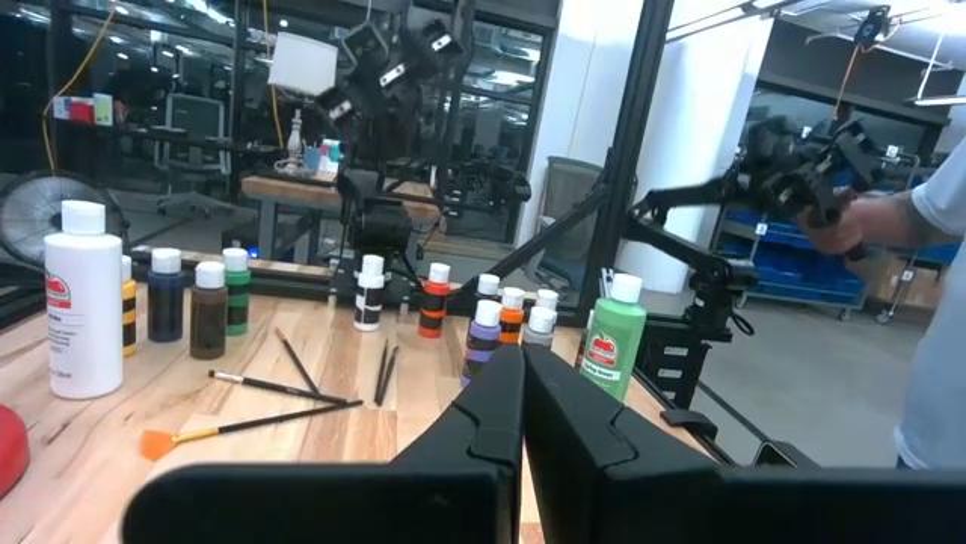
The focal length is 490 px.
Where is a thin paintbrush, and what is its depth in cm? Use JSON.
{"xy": [252, 383], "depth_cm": 48.0}
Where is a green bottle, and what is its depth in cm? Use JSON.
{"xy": [615, 333], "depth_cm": 46.6}
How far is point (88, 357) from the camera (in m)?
0.404
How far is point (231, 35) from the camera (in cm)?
422.3
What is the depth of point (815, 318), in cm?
495.0
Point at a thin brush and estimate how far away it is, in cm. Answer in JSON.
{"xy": [159, 440], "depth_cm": 37.8}
